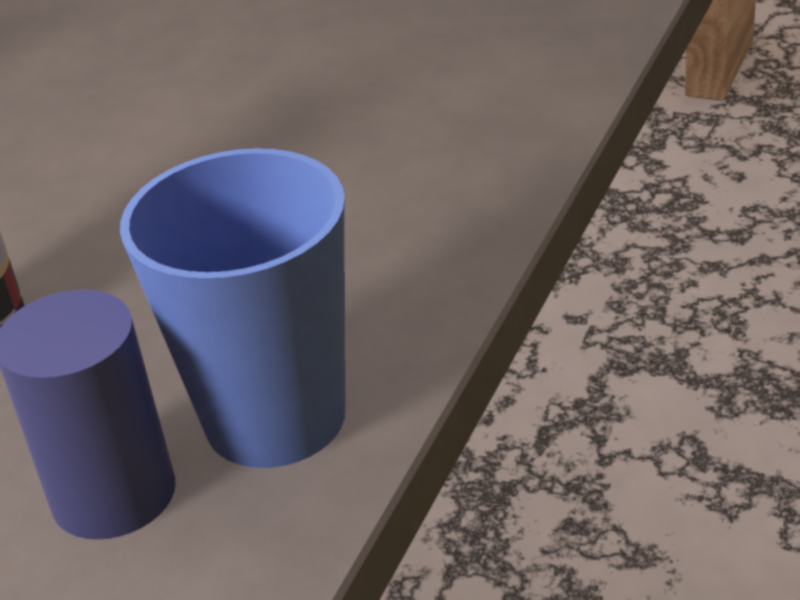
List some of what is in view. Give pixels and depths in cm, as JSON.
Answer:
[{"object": "cup", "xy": [255, 318], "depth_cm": 47.2}]

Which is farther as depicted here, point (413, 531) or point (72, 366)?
point (413, 531)

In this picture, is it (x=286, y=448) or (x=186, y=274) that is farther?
(x=286, y=448)

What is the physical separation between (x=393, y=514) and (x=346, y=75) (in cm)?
30.5

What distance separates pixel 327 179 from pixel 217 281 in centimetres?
6.1

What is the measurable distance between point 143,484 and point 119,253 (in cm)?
16.7

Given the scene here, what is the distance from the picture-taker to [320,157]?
68.5cm

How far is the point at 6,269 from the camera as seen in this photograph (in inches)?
22.83

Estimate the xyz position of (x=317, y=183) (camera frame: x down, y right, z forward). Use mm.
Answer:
(-40, -28, 505)

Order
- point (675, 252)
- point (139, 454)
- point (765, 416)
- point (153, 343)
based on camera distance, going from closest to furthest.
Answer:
point (139, 454) → point (153, 343) → point (765, 416) → point (675, 252)

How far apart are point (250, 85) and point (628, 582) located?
0.747 metres

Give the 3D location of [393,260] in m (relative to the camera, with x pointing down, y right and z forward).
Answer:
(-0.017, -0.003, 0.615)

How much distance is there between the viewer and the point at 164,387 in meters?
0.565

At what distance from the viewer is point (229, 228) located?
0.528 m

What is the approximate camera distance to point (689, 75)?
6.428 feet

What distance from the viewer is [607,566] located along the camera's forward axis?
135.0 centimetres

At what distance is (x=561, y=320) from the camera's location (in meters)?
1.636

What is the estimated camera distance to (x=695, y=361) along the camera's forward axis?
1.560 metres
